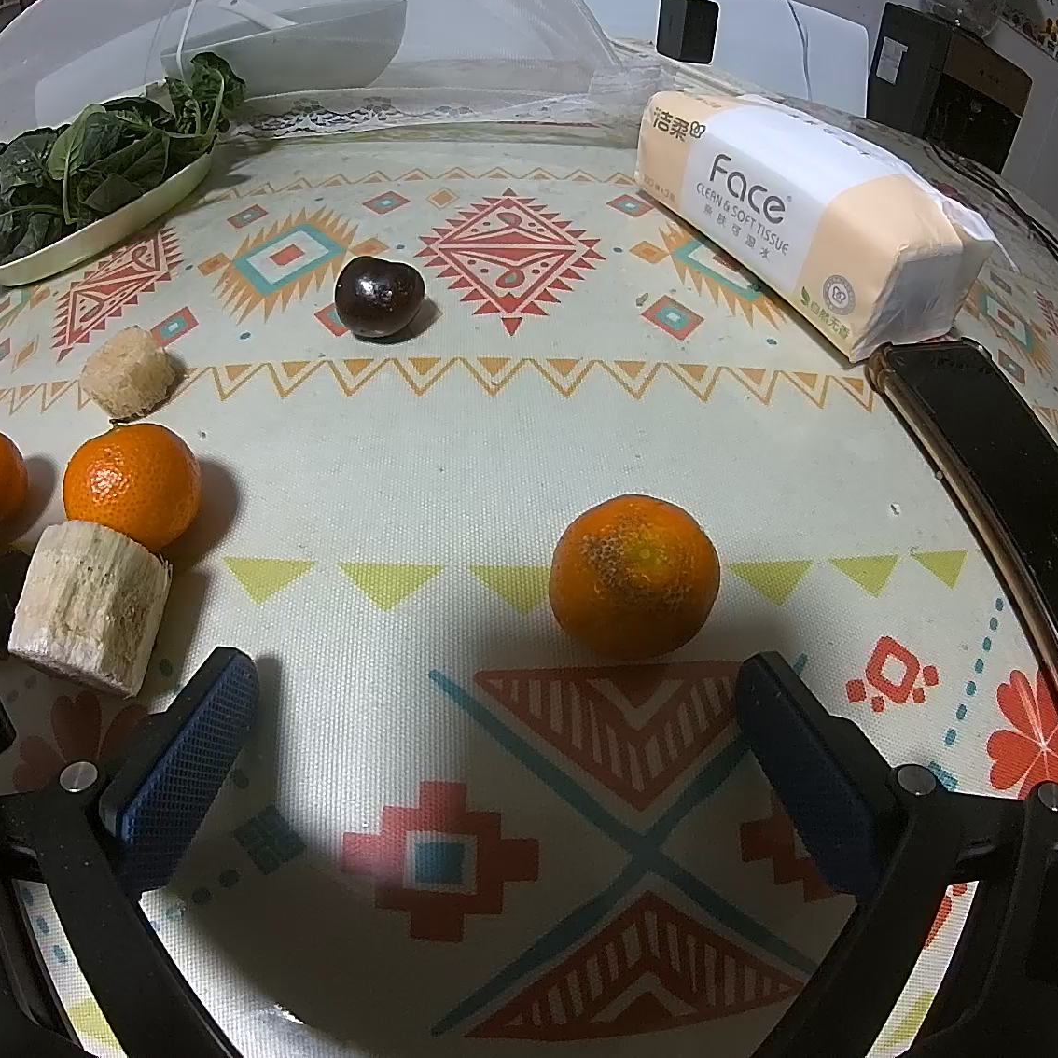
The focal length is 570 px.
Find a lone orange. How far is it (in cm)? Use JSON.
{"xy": [633, 576], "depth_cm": 9.8}
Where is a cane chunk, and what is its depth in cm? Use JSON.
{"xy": [90, 606], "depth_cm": 9.1}
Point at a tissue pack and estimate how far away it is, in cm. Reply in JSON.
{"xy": [804, 210], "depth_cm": 15.8}
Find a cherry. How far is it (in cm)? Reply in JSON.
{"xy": [377, 296], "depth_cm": 16.5}
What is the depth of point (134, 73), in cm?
34.7
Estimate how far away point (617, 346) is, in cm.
17.7
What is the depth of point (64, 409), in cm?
16.5
